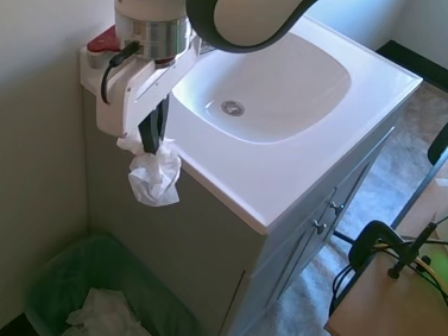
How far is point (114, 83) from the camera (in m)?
0.501
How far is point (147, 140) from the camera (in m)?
0.648
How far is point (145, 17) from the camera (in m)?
0.497
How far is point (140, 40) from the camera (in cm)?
51.5
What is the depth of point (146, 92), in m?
0.550
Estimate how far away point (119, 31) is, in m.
0.528
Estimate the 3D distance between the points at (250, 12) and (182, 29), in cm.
13.5
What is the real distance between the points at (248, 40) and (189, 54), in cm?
21.9
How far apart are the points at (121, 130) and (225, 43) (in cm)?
16.9
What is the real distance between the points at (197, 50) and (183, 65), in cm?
3.9
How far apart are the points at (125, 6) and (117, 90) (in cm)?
9.1
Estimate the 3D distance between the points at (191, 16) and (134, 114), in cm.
15.8
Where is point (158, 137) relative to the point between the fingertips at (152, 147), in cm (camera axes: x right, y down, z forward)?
1.0, -1.6, -2.2
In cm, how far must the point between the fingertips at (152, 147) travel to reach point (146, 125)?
5.6
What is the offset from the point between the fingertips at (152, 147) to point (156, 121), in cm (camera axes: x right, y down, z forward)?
0.9, -3.8, -4.7
